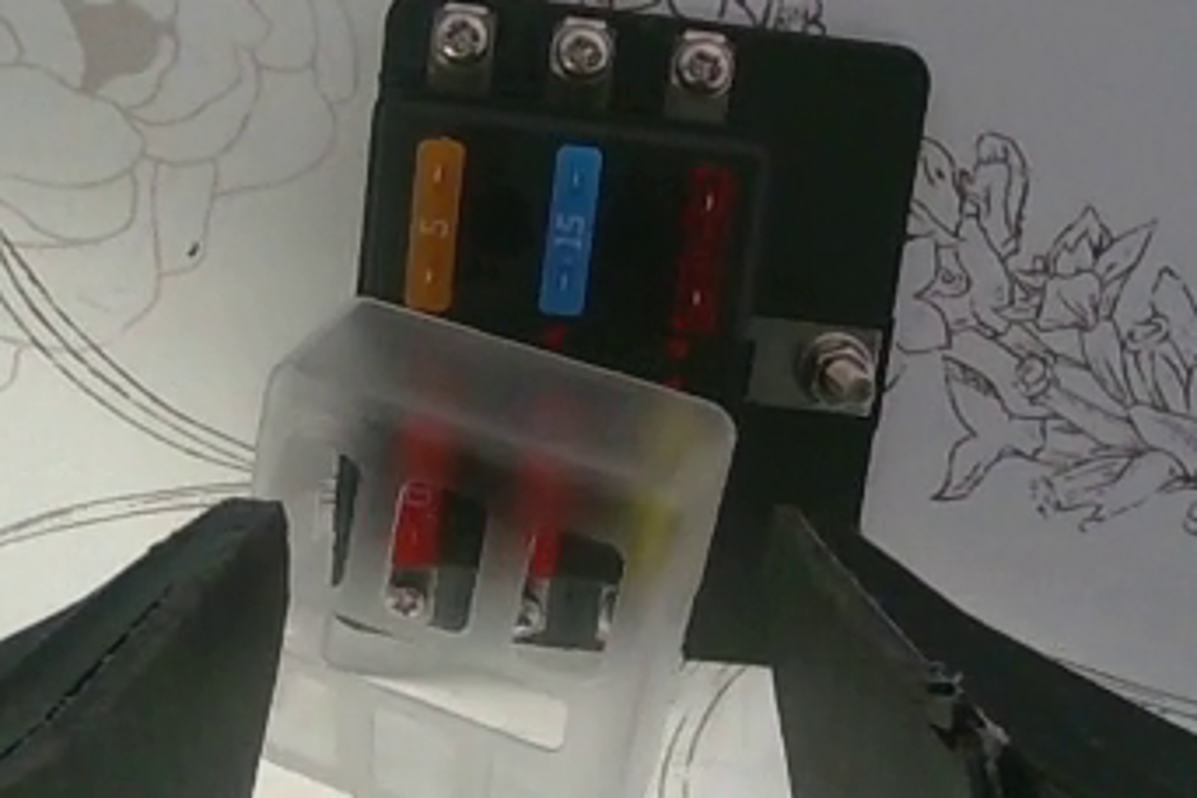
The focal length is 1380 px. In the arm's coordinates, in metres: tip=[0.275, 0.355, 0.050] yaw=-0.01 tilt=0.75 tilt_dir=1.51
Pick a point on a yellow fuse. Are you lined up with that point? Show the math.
Yellow fuse: pixel (432, 267)
Spot straight below the gripper: (493, 519)
Gap right in the image ~ -0.007 m
Gap up in the image ~ 0.028 m
Image right, in the arm's axes = (cos(yaw), sin(yaw)) = (cos(-0.01), sin(-0.01)) = (1.000, -0.010)
Image up, in the arm's axes = (-sin(yaw), cos(yaw)) = (0.010, 1.000)
Move = gap right * image right + gap up * image up = -0.007 * (1.000, -0.010) + 0.028 * (0.010, 1.000) = (-0.007, 0.028) m
Target = tip + move = (0.275, 0.355) + (-0.007, 0.028) = (0.268, 0.383) m
Distance to move = sqrt((-0.007)**2 + 0.028**2) = 0.029 m
Lined up (within 0.02 m)? 0.029 >= 0.02, so no
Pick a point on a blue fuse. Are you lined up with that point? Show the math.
Blue fuse: pixel (572, 239)
Spot straight below the gripper: (493, 519)
Gap right in the image ~ 0.010 m
Gap up in the image ~ 0.031 m
Image right, in the arm's axes = (cos(yaw), sin(yaw)) = (cos(-0.01), sin(-0.01)) = (1.000, -0.010)
Image up, in the arm's axes = (-sin(yaw), cos(yaw)) = (0.010, 1.000)
Move = gap right * image right + gap up * image up = 0.010 * (1.000, -0.010) + 0.031 * (0.010, 1.000) = (0.010, 0.031) m
Target = tip + move = (0.275, 0.355) + (0.010, 0.031) = (0.285, 0.386) m
Distance to move = sqrt(0.010**2 + 0.031**2) = 0.033 m
Lined up (within 0.02 m)? 0.033 >= 0.02, so no
